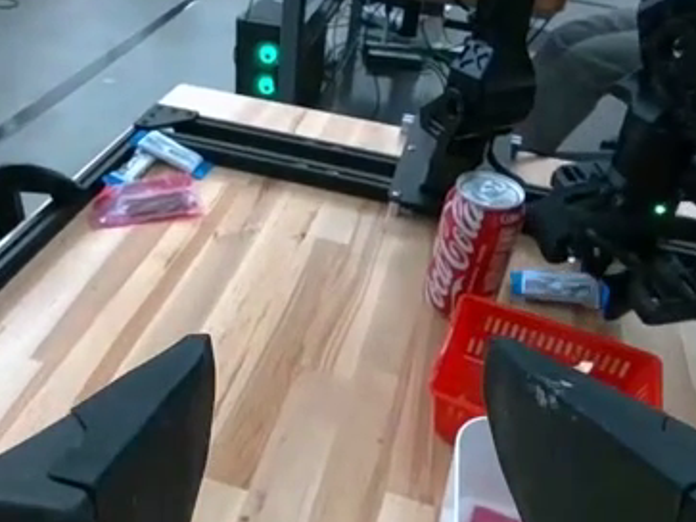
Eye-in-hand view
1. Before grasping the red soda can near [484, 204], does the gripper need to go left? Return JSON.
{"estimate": false}
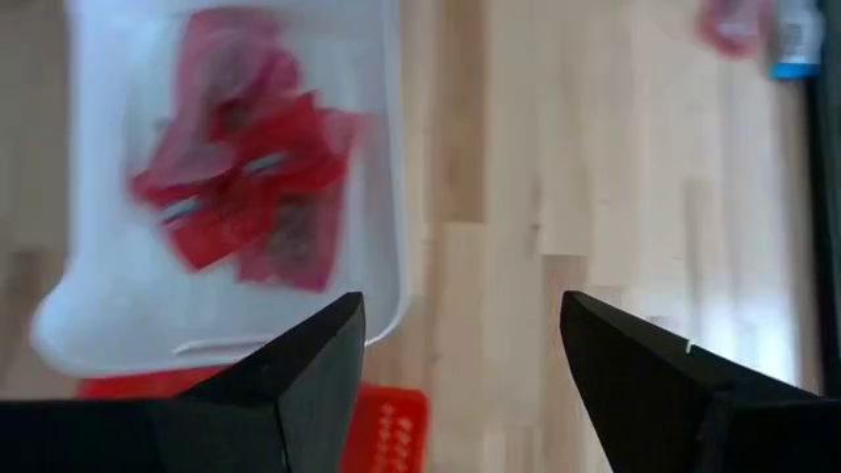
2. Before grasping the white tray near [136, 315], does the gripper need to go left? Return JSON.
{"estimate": true}
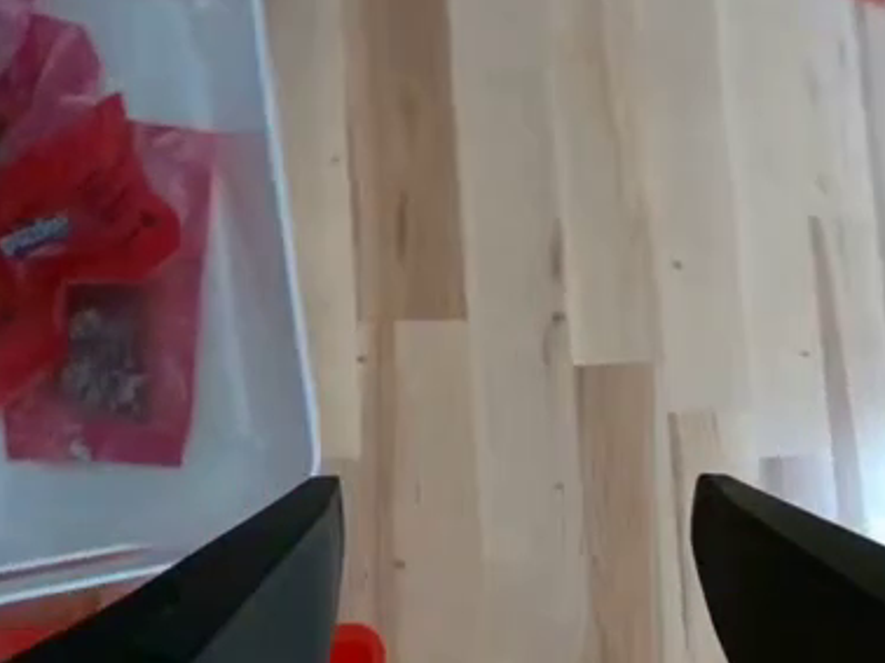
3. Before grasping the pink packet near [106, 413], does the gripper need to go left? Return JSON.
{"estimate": true}
